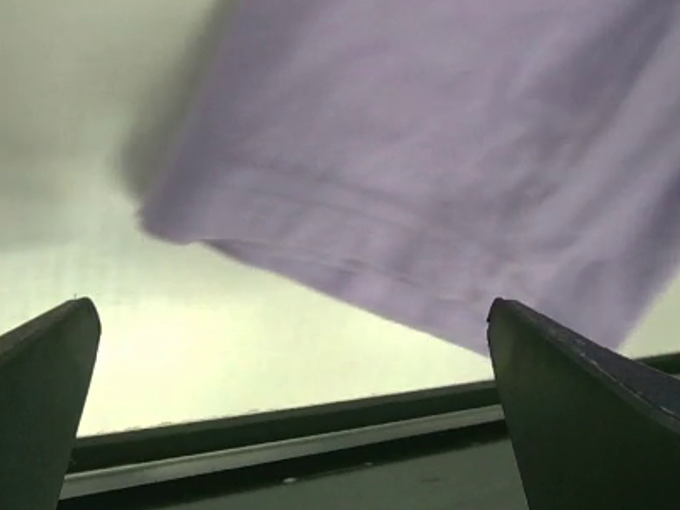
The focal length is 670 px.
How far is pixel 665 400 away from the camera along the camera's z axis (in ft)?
0.29

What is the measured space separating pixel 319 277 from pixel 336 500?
12.5 centimetres

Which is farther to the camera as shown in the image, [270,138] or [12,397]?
[270,138]

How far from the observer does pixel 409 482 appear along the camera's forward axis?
0.30m

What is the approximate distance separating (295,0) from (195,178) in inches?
1.92

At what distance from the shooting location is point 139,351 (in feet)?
0.61

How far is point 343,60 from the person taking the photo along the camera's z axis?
163 millimetres

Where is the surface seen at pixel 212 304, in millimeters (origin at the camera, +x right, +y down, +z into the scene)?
(-37, 14, 188)

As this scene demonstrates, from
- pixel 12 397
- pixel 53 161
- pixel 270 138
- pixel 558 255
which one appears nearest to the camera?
pixel 12 397

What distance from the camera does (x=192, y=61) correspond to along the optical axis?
0.15 meters

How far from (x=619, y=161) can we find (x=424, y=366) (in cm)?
10.1

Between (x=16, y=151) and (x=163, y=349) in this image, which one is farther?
(x=163, y=349)

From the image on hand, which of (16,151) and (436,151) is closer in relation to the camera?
(16,151)

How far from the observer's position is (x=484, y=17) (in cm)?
17.5

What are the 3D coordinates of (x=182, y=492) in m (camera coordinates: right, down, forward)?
(-0.057, 0.084, 0.233)

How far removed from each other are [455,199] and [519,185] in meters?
0.03

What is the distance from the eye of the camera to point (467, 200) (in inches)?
8.24

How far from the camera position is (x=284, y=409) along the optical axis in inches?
9.14

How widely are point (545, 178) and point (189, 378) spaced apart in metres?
0.13

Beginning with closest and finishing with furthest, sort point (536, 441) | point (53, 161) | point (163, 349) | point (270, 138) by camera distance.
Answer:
point (536, 441)
point (53, 161)
point (270, 138)
point (163, 349)

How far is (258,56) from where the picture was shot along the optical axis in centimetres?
15.3

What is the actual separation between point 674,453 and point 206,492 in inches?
7.60

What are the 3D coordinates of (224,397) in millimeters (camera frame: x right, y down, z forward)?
(-38, 46, 213)
